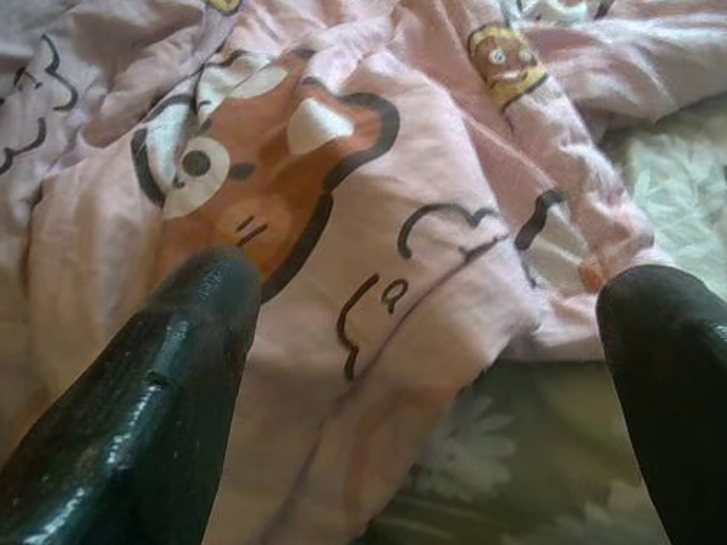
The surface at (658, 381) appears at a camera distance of 8 cm.
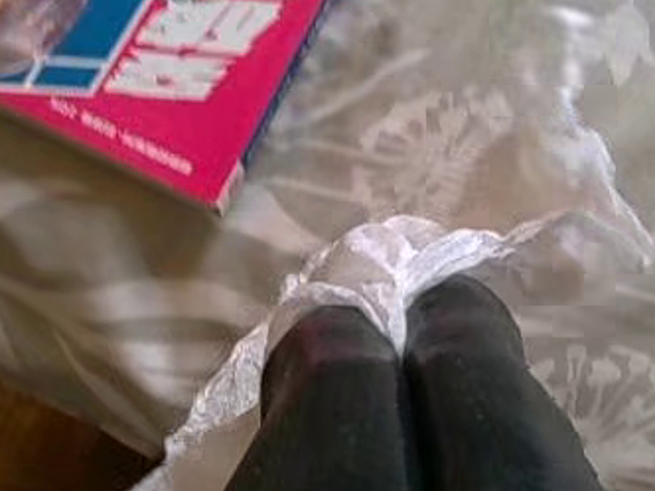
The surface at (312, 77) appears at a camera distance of 28 cm.
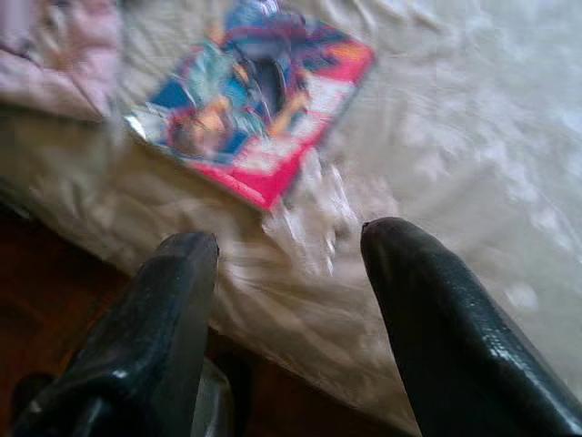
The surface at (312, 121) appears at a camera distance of 35 cm.
